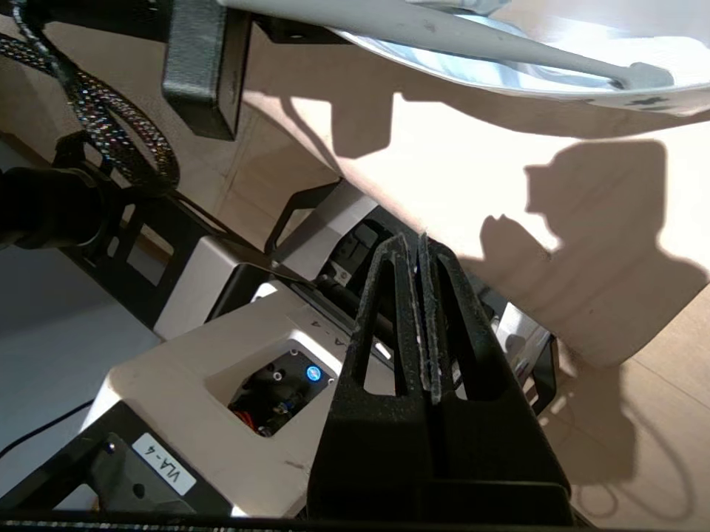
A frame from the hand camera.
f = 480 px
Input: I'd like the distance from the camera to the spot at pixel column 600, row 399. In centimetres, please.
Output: 98 centimetres
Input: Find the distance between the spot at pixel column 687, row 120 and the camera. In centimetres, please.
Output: 22 centimetres
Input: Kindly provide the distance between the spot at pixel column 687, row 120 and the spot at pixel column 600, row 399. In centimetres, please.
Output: 91 centimetres
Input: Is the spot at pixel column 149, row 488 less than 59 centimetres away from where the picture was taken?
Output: yes
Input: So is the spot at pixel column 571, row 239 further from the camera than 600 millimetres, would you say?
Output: no
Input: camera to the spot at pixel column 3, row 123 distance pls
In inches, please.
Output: 65 inches
